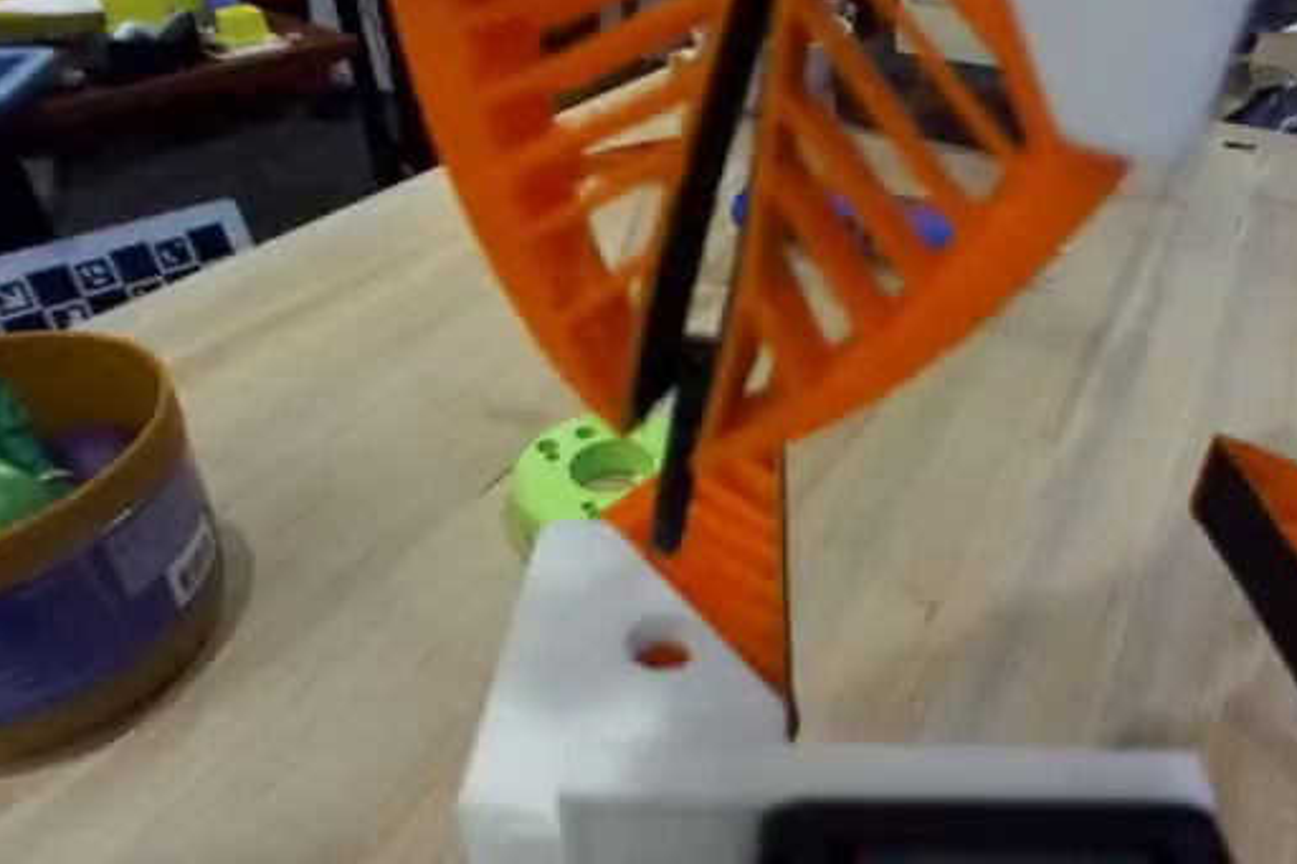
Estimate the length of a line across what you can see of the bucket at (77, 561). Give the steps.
Actual span ≈ 14.8 cm
Edges: (98, 335), (98, 728)
Span in pixels = 728 − 335 = 393 px
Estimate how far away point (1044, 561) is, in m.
0.403
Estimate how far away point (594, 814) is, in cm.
8.2
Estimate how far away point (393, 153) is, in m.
2.887
